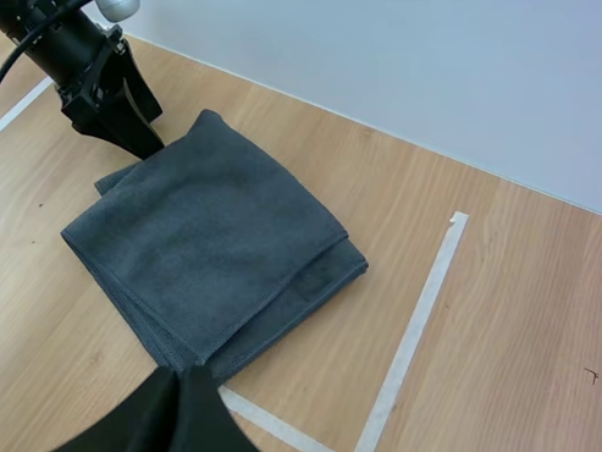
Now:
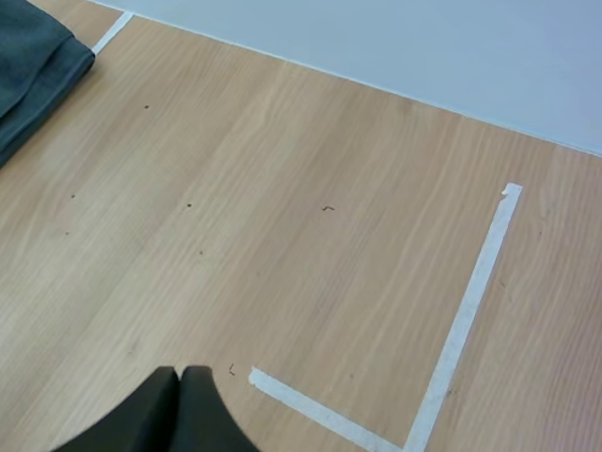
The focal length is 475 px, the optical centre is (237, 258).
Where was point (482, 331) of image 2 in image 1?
[427, 350]
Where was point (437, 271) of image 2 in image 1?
[388, 292]
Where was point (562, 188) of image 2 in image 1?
[503, 219]
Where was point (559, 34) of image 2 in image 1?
[502, 80]
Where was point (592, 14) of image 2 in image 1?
[529, 65]
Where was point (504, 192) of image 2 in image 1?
[452, 220]
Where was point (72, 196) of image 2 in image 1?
[40, 205]
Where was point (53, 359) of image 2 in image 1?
[14, 368]
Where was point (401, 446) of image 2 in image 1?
out of view
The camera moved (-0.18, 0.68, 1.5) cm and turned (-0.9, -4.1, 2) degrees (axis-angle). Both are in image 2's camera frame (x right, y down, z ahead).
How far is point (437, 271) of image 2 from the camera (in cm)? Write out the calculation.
Same point in image 1: (388, 292)
Lens distortion: small
Corrected for the turn = (388, 292) rotated by (0.9, 4.1, -2) degrees = (427, 279)
Shift in x = 427 − 437 = -10 px
Pixels from centre = 427 − 237 = 190 px
Depth = (focal length × move right − pixels from centre × move ahead) ÷ shift = (475 × (-0.18) − 190 × 1.5) ÷ (-10) = (-85.5 − 285) ÷ (-10) = -370.5 ÷ (-10) = 37.0 cm
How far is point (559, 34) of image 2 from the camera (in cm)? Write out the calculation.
Same point in image 1: (502, 80)
Lens distortion: small
Corrected for the turn = (502, 80) rotated by (0.9, 4.1, -2) degrees = (543, 53)
Shift in y = 53 − 34 = 19 px
Pixels from centre = 53 − 258 = -205 px
Depth = (focal length × move down − pixels from centre × move ahead) ÷ shift = (475 × 0.68 − (-205) × 1.5) ÷ 19 = (323 − (-307.5)) ÷ 19 = 630.5 ÷ 19 = 33.2 cm
